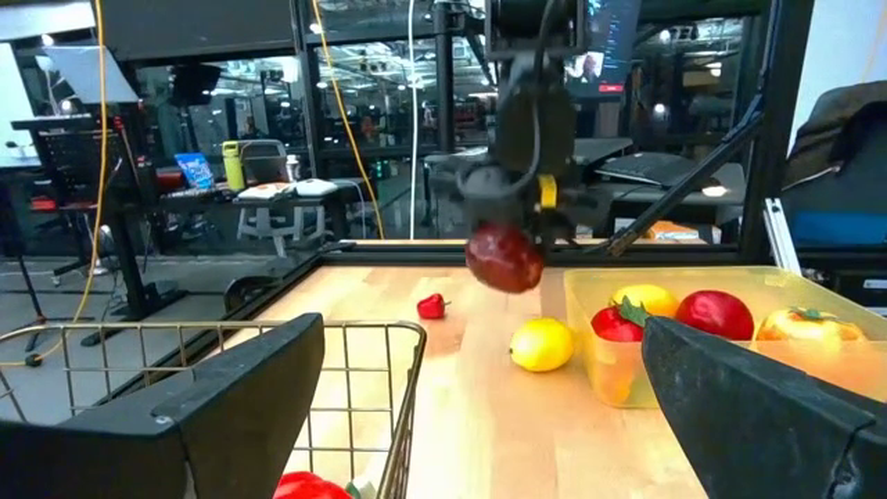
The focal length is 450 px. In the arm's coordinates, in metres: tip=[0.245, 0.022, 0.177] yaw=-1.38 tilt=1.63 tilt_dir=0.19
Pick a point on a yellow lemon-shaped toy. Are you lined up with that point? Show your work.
Yellow lemon-shaped toy: at (539, 344)
Where the gripper would land if lowered vertically: below the picture
Offset right in the picture ≈ 0.072 m
Offset up in the picture ≈ 0.302 m
Picture right, in the arm's axes = (cos(yaw), sin(yaw)) = (cos(-1.38), sin(-1.38)) = (0.190, -0.982)
Picture up, in the arm's axes = (-sin(yaw), cos(yaw)) = (0.982, 0.190)
Move = offset right · picture right + offset up · picture up = 0.072 · (0.190, -0.982) + 0.302 · (0.982, 0.190) = (0.310, -0.013) m
Target = tip + move = (0.245, 0.022) + (0.310, -0.013) = (0.555, 0.009) m
Distance to move = √(0.310² + (-0.013)²) = 0.310 m
Lined up (within 0.02 m)? 0.310 ≥ 0.02, so no
